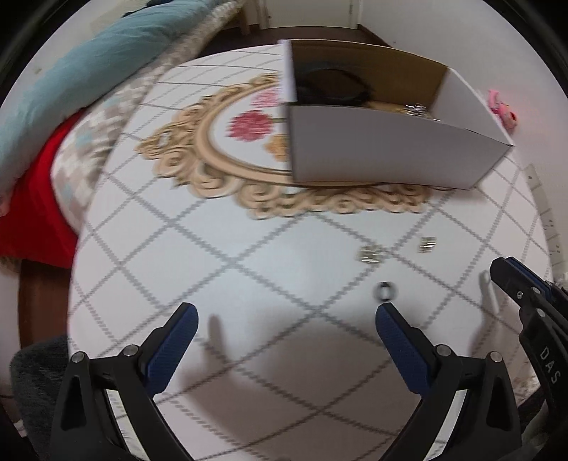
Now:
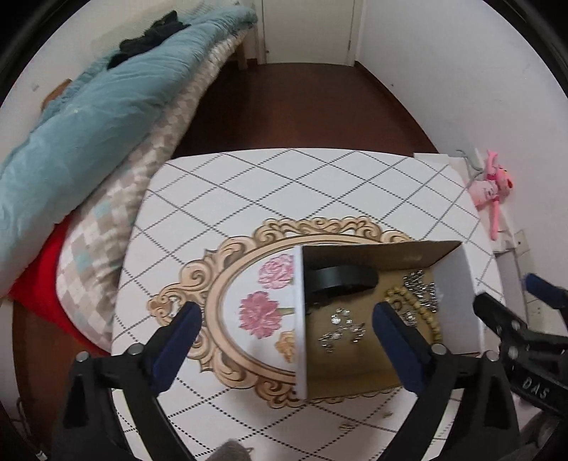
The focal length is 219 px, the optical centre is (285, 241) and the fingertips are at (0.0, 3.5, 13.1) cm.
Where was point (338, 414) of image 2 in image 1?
[352, 233]
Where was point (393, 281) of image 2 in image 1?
[392, 109]
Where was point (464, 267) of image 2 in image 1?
[465, 89]
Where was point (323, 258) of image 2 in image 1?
[314, 60]
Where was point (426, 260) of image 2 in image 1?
[421, 95]
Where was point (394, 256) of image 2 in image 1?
[386, 71]
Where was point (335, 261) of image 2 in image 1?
[324, 62]
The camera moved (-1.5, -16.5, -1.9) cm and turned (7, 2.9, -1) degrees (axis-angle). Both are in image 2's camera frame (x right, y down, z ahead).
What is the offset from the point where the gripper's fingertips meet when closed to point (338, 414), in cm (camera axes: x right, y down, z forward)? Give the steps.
In image 1: (352, 233)
Lens distortion: too large to triangulate
Depth by eye: about 16.7 cm
Right of the camera: about 5.4 cm
Down from the camera: about 17.8 cm
Offset = (right, down, depth) - fingertips = (5.4, 17.8, 16.7) - (0.0, 3.5, 13.1) = (5.4, 14.3, 3.6) cm
Would closing now pinch that exact spot? no
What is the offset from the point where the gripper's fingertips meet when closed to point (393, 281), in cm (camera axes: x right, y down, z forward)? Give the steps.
In image 1: (392, 109)
Lens distortion: too large to triangulate
Depth by eye: about 22.8 cm
Right of the camera: about 12.4 cm
Down from the camera: about 4.7 cm
Offset = (right, down, depth) - fingertips = (12.4, 4.7, 22.8) - (0.0, 3.5, 13.1) = (12.4, 1.2, 9.7) cm
Would closing now pinch that exact spot? no
